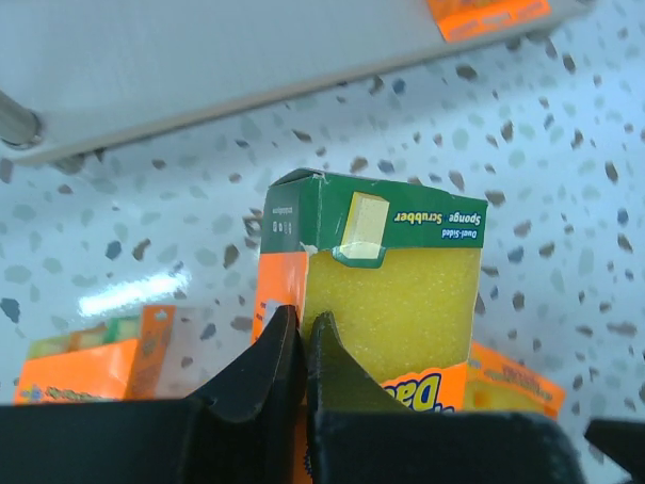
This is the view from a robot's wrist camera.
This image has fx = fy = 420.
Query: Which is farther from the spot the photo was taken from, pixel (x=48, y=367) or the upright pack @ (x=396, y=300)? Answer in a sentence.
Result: Between pixel (x=48, y=367) and the upright pack @ (x=396, y=300), the greater distance from the camera belongs to pixel (x=48, y=367).
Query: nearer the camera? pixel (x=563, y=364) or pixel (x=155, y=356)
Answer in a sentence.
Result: Of pixel (x=563, y=364) and pixel (x=155, y=356), nearest the camera position is pixel (x=155, y=356).
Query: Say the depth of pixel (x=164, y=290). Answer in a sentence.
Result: The distance between the lens and pixel (x=164, y=290) is 343 millimeters.
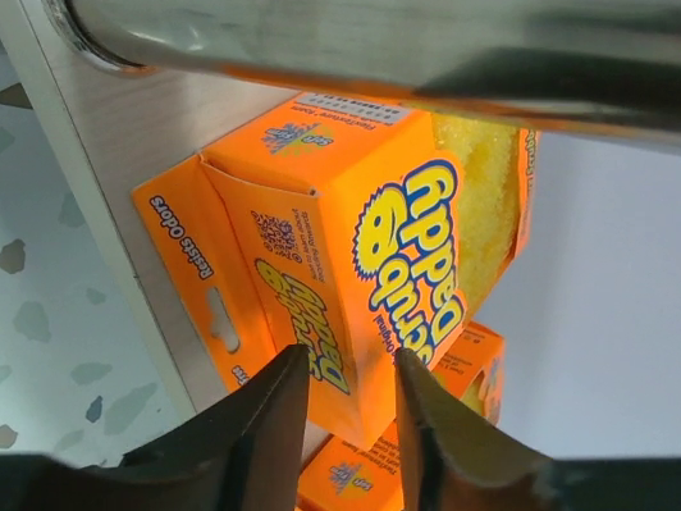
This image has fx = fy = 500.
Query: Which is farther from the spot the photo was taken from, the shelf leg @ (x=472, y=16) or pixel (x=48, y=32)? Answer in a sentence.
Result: Between the shelf leg @ (x=472, y=16) and pixel (x=48, y=32), the greater distance from the camera belongs to pixel (x=48, y=32).
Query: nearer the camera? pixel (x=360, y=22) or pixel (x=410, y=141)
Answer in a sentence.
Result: Of pixel (x=360, y=22) and pixel (x=410, y=141), nearest the camera position is pixel (x=360, y=22).
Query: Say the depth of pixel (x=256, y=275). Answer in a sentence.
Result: The distance between the lens and pixel (x=256, y=275) is 148 millimeters.
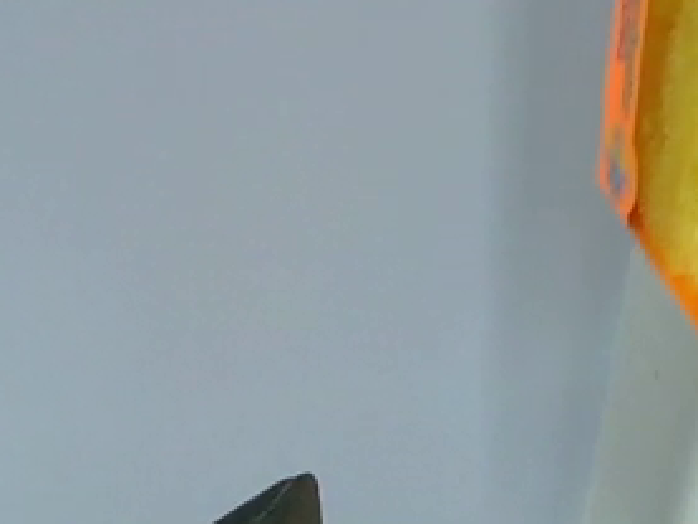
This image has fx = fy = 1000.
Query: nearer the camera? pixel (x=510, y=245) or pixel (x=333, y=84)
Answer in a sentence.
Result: Of pixel (x=510, y=245) and pixel (x=333, y=84), nearest the camera position is pixel (x=333, y=84).
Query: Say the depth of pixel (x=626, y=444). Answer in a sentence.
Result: The distance between the lens and pixel (x=626, y=444) is 420 millimeters.
